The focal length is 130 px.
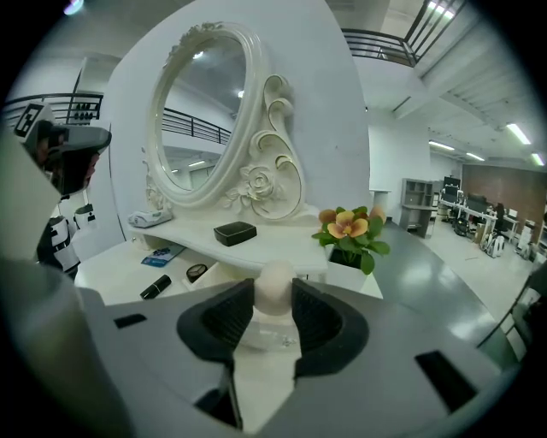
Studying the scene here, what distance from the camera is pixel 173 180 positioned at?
397 millimetres

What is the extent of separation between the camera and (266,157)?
251 millimetres

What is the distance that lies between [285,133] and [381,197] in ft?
9.742

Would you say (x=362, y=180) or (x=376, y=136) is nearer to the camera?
(x=362, y=180)

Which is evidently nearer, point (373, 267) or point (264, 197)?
point (373, 267)

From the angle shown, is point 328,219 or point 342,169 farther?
point 342,169

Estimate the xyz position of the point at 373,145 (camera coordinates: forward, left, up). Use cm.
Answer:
(214.6, -217.6, 154.9)

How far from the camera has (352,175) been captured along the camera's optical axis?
24.2cm

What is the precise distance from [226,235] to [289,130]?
0.251m

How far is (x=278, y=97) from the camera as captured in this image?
20.3 centimetres

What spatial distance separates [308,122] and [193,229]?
1.207 ft

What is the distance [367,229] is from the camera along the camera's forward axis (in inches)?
6.07

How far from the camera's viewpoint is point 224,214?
33.0cm

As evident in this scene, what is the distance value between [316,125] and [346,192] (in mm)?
157

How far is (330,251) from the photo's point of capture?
0.208 meters

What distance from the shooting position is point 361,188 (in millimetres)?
244

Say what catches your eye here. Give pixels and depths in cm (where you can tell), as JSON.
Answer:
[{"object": "cream egg-shaped makeup sponge", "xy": [273, 283]}, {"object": "blue packet", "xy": [160, 256], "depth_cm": 32.6}, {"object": "small flower pot", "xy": [349, 230], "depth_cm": 16.9}, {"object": "black square compact", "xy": [235, 232], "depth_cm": 21.9}, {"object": "black lipstick", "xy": [155, 287]}, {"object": "small round compact", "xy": [197, 273], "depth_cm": 24.4}]

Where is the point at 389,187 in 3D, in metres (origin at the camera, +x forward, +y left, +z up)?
(2.213, -2.538, 0.653)
